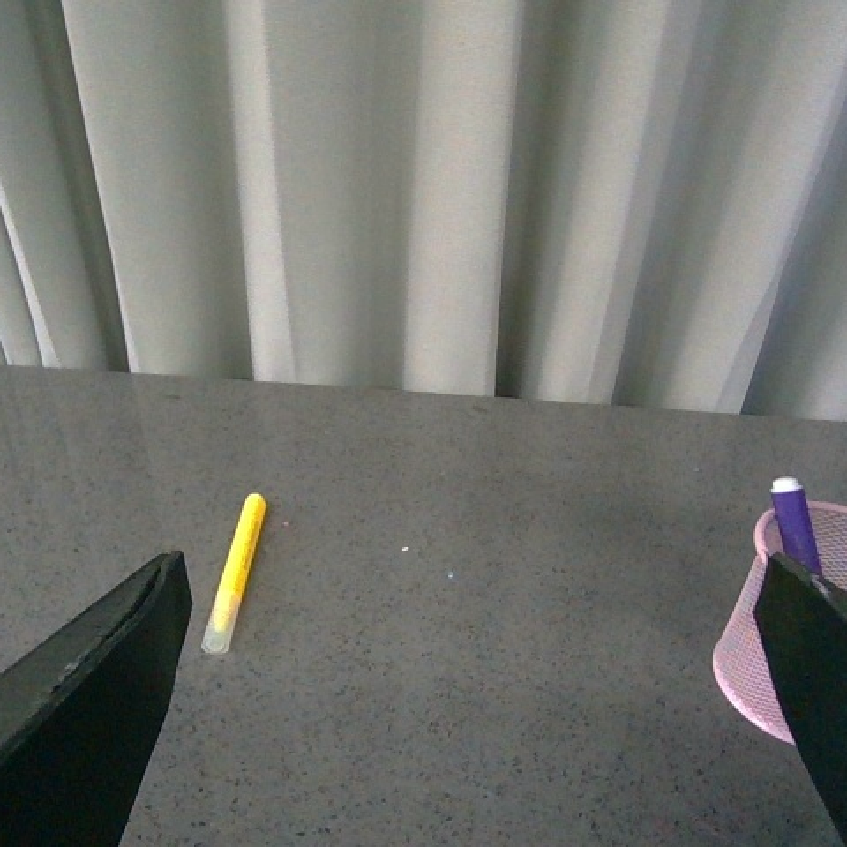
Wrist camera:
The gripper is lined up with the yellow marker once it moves eleven centimetres left and twenty-three centimetres down.
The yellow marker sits forty-two centimetres from the camera.
